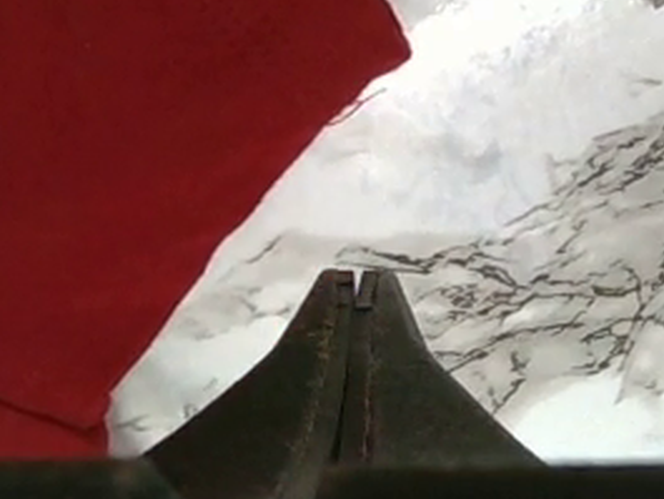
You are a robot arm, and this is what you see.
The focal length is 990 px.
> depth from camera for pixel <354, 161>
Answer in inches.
7.8 in
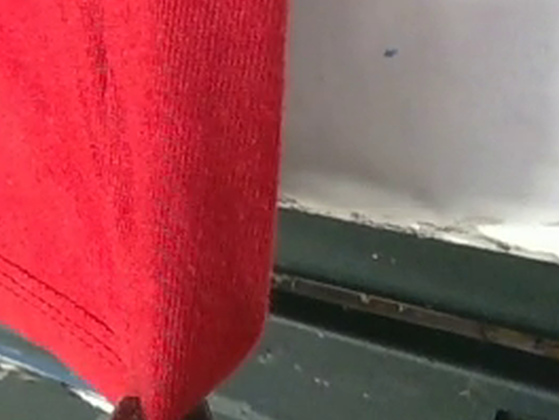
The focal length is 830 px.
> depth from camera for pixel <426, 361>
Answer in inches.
8.2 in
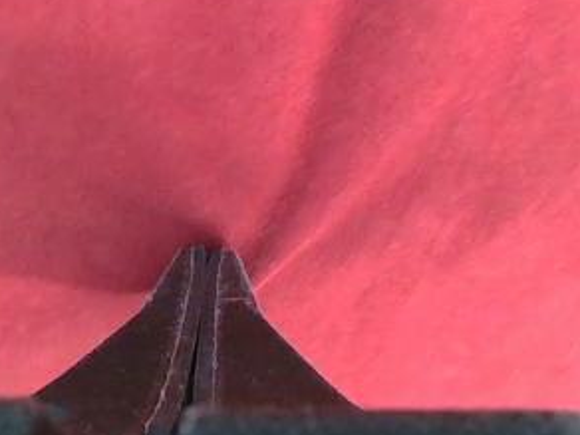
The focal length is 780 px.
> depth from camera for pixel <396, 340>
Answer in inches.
7.1 in
